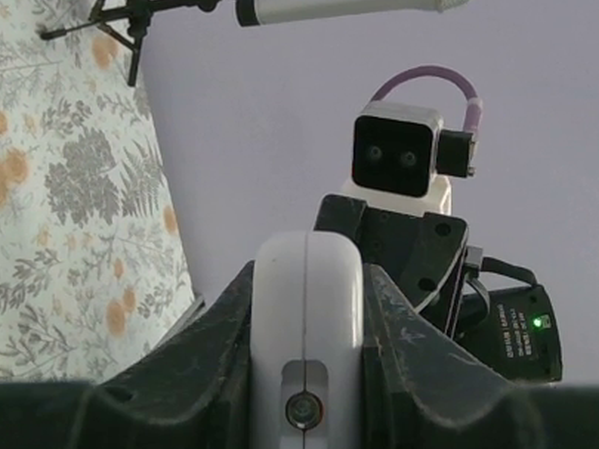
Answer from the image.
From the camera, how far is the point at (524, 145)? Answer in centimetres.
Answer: about 82.9 centimetres
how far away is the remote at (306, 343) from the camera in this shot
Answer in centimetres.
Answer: about 9.1 centimetres
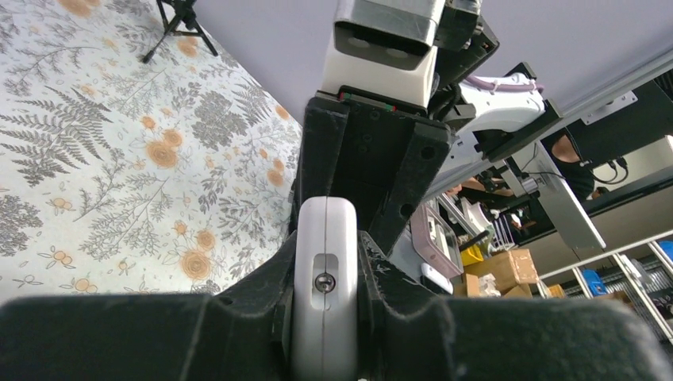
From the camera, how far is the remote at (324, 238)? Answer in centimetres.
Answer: about 9.1 centimetres
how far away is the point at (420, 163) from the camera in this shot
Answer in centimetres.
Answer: about 17.6 centimetres
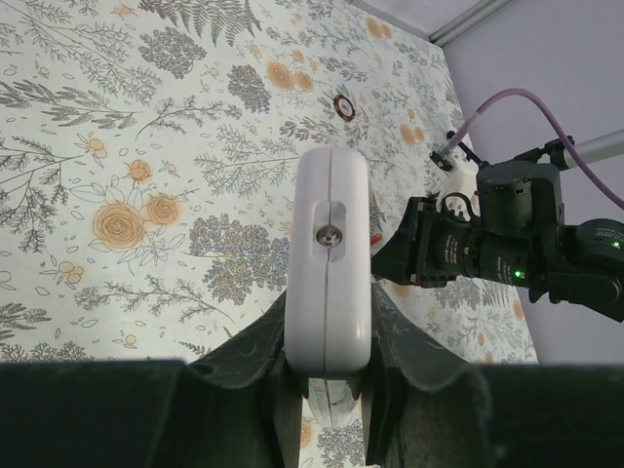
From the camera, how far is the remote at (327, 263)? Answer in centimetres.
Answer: about 9.1 centimetres
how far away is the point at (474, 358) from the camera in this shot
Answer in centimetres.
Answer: about 64.7 centimetres
